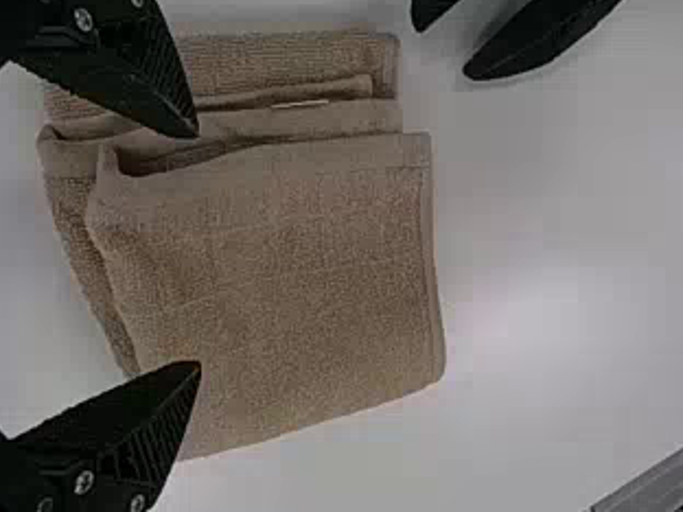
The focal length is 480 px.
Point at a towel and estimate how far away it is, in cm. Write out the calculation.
Position in the image: (246, 233)
Endpoints: (81, 286), (430, 177)
Size in the image = √((430 - 81)² + (286 - 177)²) = 366 px
True size ≈ 18.2 cm
Depth = focal length · true size / size in the image = 480 · 18.2 / 366 = 23.9 cm
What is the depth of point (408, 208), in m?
0.268
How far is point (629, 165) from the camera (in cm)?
36.5
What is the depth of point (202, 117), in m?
0.224
